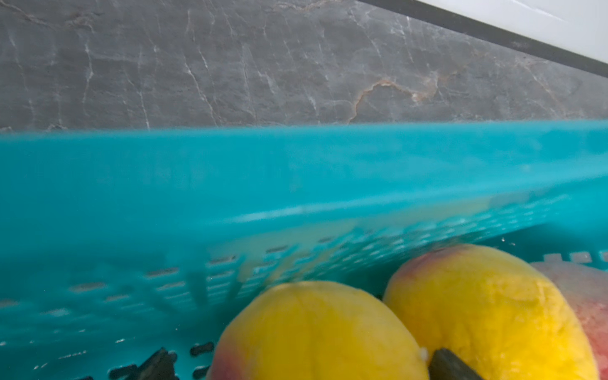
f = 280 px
Estimate how far from the lens the surface at 570,311 is. (in cm) Digits only.
10
Give me the direct distance from the surface at 462,346 to the surface at 91,147. (in cm) Digits only.
11
how far away is the surface at 248,339 from the camera in this shot
(in cm) Digits only.
8
How much distance separates the camera from the surface at 311,362 (cm)? Digits only.
7
Is the surface at 91,147 less than 5 cm away from where the picture was taken?
Yep
Say which is nearer to the lens: the surface at 606,112 or the surface at 520,312.
surface at 520,312
